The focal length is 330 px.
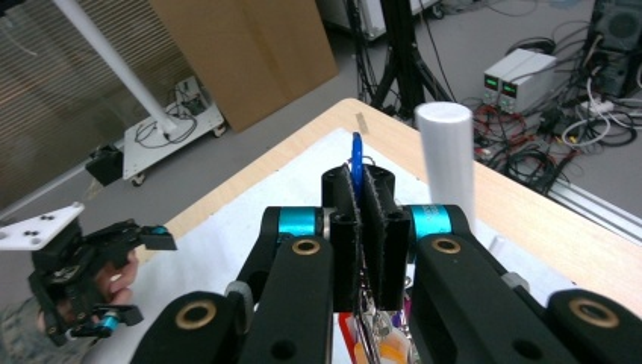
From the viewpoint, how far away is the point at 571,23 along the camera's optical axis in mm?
1597

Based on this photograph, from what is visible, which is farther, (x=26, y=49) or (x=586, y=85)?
(x=26, y=49)

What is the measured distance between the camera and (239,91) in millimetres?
1782

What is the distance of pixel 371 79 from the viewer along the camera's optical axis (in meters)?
1.189

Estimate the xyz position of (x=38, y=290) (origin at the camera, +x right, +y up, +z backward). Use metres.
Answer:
(-0.275, -0.106, -0.319)

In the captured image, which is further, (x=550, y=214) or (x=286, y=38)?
(x=286, y=38)

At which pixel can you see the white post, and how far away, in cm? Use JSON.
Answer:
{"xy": [447, 160], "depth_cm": 12.9}

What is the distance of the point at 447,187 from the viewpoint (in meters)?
0.141

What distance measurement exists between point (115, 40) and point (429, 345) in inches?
91.80

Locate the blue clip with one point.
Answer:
[356,155]

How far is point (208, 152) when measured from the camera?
1.865m

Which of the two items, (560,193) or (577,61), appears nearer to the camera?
(560,193)

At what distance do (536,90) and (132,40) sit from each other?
2105 millimetres

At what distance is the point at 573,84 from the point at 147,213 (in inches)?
77.66

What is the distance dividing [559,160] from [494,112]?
1.087 feet

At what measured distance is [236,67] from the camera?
1.703 metres

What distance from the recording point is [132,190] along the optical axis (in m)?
1.872

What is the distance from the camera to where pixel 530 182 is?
3.608 feet

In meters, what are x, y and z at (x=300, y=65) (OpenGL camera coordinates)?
(-0.115, 0.649, -1.849)
